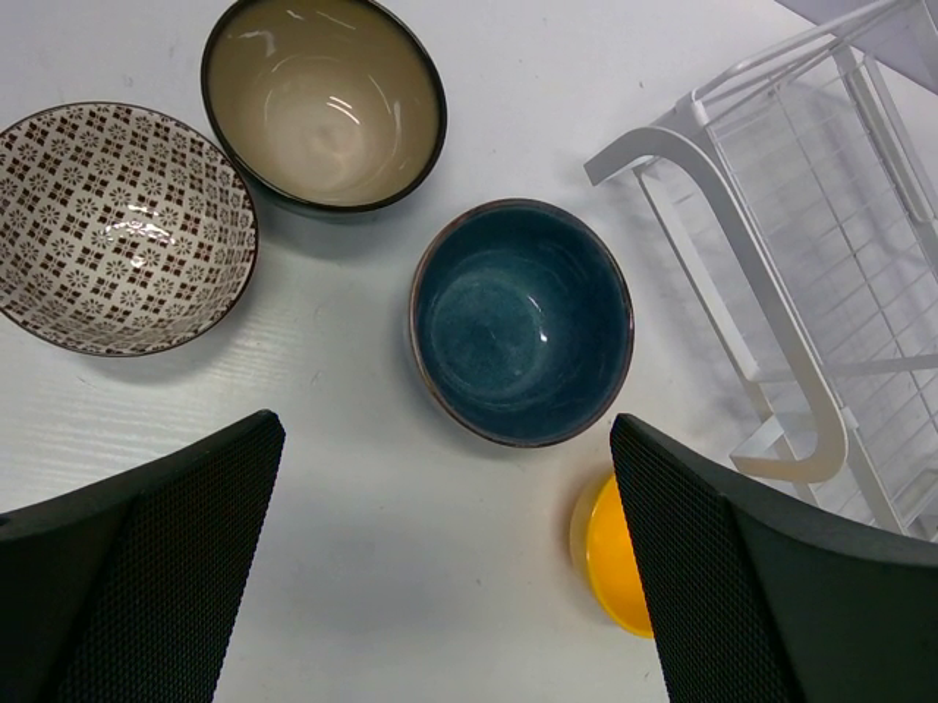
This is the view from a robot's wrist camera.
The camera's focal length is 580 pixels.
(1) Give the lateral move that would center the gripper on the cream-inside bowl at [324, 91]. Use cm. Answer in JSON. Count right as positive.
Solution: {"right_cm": -8.1}
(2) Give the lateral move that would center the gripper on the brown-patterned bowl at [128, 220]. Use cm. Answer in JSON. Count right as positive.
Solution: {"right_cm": -17.3}
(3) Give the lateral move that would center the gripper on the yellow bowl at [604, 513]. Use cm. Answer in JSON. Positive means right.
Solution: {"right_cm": 9.4}
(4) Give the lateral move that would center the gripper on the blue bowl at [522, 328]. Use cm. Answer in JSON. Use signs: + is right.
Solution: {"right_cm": 4.1}
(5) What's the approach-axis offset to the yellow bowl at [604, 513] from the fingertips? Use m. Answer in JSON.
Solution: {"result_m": 0.077}
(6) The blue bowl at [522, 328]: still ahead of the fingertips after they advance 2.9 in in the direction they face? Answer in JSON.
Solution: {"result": true}
